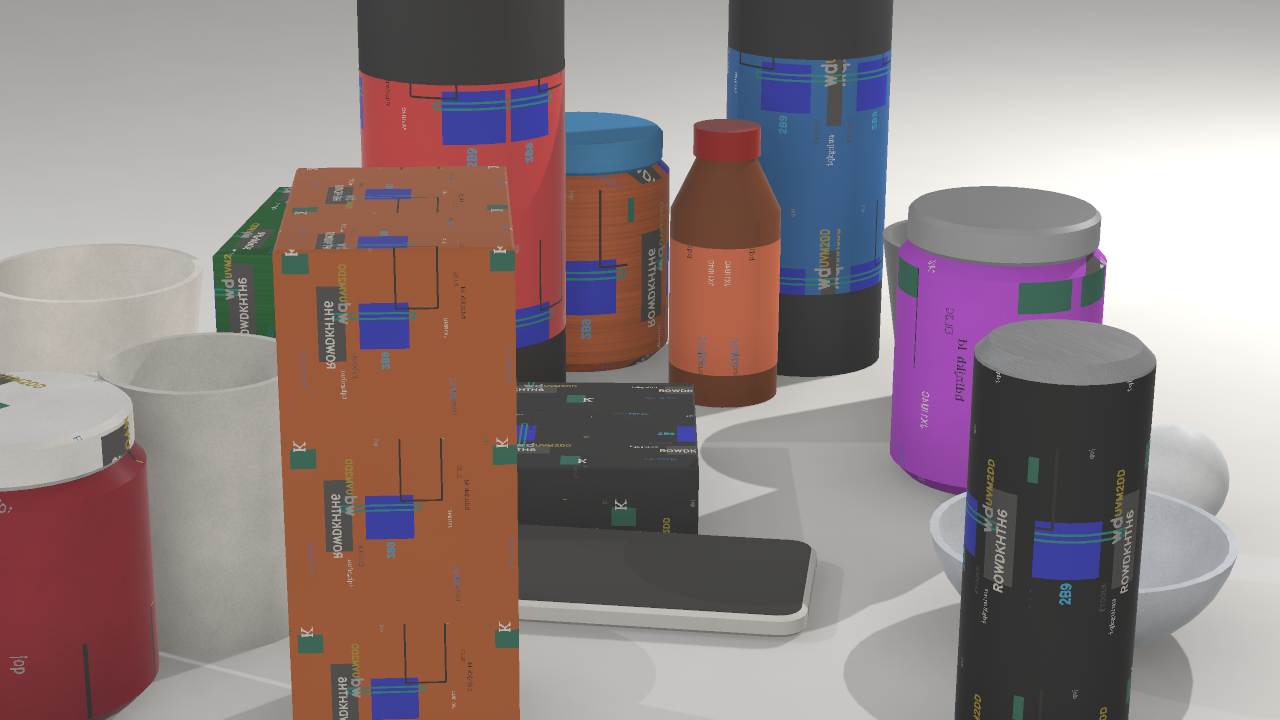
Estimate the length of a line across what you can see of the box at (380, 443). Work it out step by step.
Physical size ~ 6.4 cm
Endpoints: (281, 445), (516, 442)
Apparent size = sqrt((516 - 281)**2 + (445 - 442)**2) = 235 px
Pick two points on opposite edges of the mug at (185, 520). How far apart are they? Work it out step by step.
Physical size ~ 11.4 cm
Endpoints: (177, 335), (192, 654)
Apparent size = sqrt((192 - 177)**2 + (654 - 335)**2) = 319 px
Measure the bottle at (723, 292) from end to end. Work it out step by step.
Physical size ~ 12.9 cm
Endpoints: (722, 407), (727, 119)
Apparent size = sqrt((727 - 722)**2 + (407 - 119)**2) = 288 px
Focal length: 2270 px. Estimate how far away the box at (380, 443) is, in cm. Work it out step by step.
Distance = focal length * physical size / apparent size = 2270 * 6.4 / 235 = 61.8 cm
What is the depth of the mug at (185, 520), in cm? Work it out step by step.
Distance = focal length * physical size / apparent size = 2270 * 11.4 / 319 = 81.1 cm
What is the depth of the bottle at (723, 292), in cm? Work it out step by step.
Distance = focal length * physical size / apparent size = 2270 * 12.9 / 288 = 101.7 cm
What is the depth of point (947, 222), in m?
0.894
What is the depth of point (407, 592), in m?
0.639
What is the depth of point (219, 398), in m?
0.748
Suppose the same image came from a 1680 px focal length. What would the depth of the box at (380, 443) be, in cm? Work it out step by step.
Distance = focal length * physical size / apparent size = 1680 * 6.4 / 235 = 45.8 cm
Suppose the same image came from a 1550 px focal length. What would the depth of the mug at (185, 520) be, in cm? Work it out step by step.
Distance = focal length * physical size / apparent size = 1550 * 11.4 / 319 = 55.4 cm
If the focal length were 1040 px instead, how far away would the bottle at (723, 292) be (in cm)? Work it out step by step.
Distance = focal length * physical size / apparent size = 1040 * 12.9 / 288 = 46.6 cm
